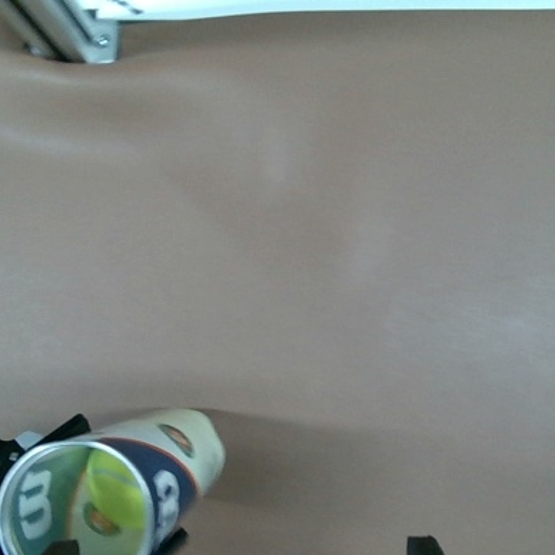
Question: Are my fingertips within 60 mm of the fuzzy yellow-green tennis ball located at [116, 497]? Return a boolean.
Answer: False

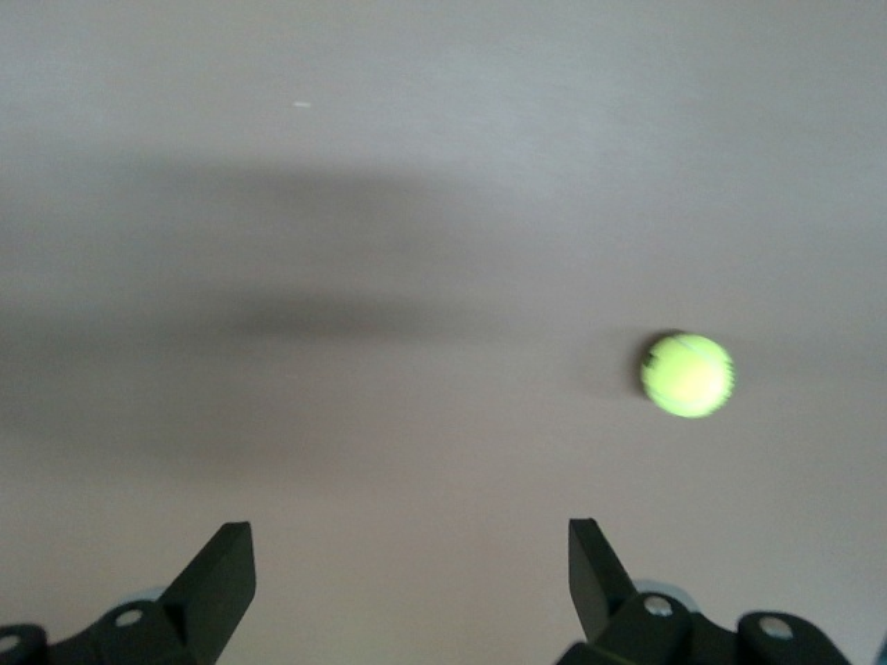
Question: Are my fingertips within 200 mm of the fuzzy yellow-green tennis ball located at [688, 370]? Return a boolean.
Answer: False

